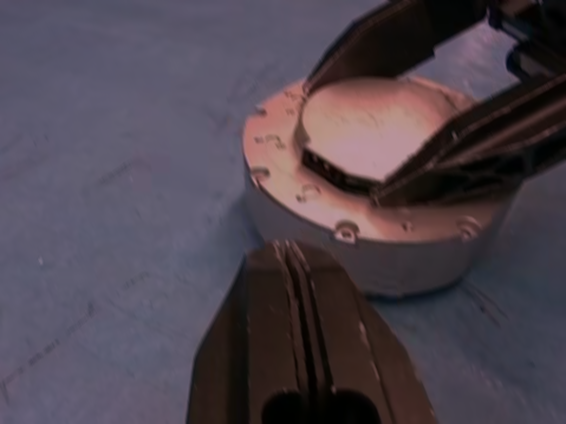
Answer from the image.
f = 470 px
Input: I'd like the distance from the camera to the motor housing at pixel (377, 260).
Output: 0.140 meters
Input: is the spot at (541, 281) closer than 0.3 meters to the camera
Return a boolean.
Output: True
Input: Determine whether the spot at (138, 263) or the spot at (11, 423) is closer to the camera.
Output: The spot at (11, 423)
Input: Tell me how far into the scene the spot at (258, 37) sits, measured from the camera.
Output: 0.320 meters
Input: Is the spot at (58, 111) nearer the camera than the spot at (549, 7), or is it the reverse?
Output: The spot at (549, 7)
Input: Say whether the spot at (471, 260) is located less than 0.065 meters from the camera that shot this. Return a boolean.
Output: False
